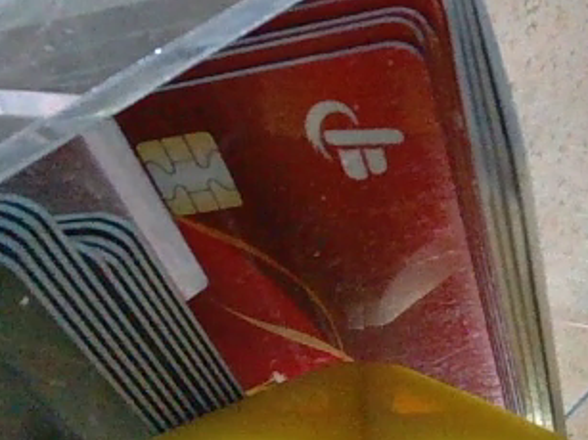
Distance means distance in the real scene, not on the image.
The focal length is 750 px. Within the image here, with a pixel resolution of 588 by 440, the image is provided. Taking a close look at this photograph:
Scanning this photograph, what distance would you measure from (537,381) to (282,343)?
36 mm

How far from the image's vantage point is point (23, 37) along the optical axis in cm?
7.0

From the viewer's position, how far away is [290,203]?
0.081m

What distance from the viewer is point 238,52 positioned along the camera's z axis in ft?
0.227

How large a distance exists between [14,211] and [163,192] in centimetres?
1.9

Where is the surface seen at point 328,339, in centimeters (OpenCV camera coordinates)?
(0.4, 1.5, 9.6)

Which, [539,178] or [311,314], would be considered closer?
[311,314]

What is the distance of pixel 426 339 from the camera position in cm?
9.6

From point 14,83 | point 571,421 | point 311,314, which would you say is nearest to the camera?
point 14,83

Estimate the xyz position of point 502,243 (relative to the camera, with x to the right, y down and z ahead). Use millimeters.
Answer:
(24, 3, 86)

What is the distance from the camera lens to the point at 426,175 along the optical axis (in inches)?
3.08

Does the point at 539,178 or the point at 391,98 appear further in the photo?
the point at 539,178

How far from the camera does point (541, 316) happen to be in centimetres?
9.6

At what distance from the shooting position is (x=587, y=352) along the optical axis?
0.317 meters

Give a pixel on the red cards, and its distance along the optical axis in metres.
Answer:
(349, 188), 0.079 metres

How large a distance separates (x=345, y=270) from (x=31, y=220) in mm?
36

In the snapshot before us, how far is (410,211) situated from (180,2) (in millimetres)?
34

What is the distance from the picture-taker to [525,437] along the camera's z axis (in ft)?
0.237
